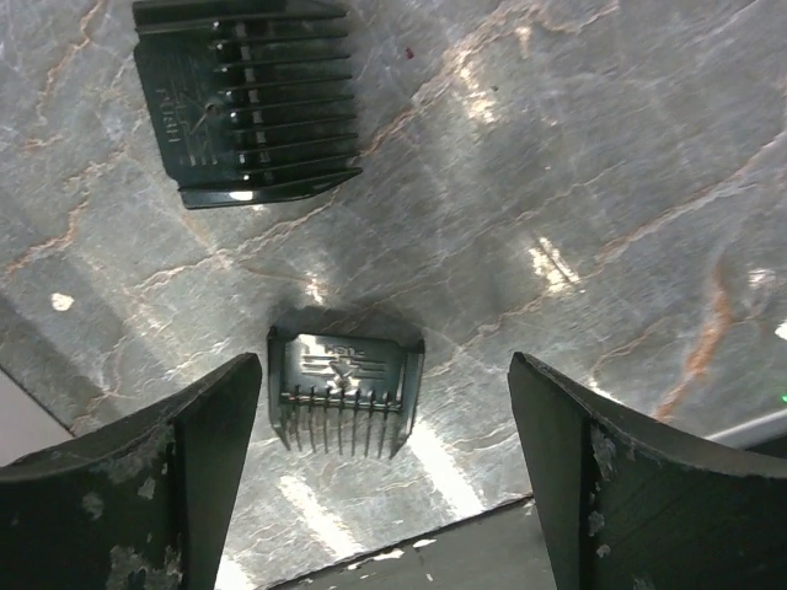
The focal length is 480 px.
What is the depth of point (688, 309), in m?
0.152
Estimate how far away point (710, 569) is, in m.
0.061
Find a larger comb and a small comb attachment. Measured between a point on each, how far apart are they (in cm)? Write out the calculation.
Larger comb: at (247, 100), depth ~ 11.7 cm
Small comb attachment: at (346, 387), depth ~ 15.4 cm
Difference in the image plane ~ 8.0 cm
Depth difference = 15.4 - 11.7 = 3.7 cm
Distance = sqrt(difference in the image plane**2 + depth difference**2) = sqrt(8.0**2 + 3.7**2) = 8.8 cm
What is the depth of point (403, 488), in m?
0.187
